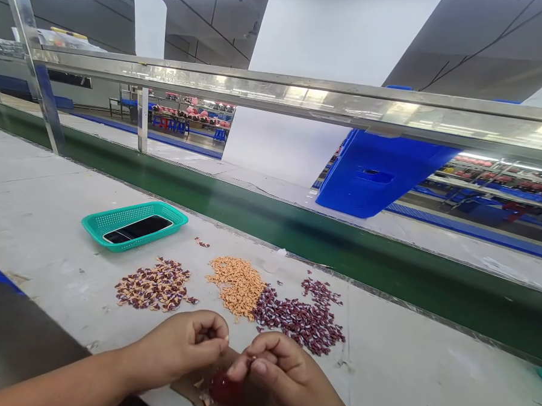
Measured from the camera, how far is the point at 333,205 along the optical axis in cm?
106.9

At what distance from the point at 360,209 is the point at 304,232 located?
1.532ft

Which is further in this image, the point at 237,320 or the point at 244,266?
the point at 244,266

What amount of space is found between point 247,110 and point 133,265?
4.415 ft

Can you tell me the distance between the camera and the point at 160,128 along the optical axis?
4.951m

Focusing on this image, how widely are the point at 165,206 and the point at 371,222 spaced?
0.968 metres

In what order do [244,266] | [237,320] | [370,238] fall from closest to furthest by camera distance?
1. [237,320]
2. [244,266]
3. [370,238]

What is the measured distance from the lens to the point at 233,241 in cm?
52.2

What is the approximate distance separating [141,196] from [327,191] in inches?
33.02

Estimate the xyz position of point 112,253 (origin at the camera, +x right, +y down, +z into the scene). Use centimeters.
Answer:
(-34.2, 14.5, 34.9)

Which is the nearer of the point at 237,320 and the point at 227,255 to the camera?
the point at 237,320

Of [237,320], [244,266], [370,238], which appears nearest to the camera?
[237,320]

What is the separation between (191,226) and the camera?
0.520 metres

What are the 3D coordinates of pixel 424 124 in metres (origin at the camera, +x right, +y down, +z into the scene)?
(0.241, -0.170, 0.378)

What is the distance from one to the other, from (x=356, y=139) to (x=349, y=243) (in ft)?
1.782

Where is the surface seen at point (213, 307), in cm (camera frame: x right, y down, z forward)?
(-10.5, 25.5, 33.3)

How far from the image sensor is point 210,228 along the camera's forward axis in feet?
1.777

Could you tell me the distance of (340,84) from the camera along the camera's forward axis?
379mm

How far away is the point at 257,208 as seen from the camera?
2.533 feet

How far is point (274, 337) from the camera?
22.1 centimetres

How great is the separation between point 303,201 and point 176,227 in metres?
0.703

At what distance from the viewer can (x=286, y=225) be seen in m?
0.736
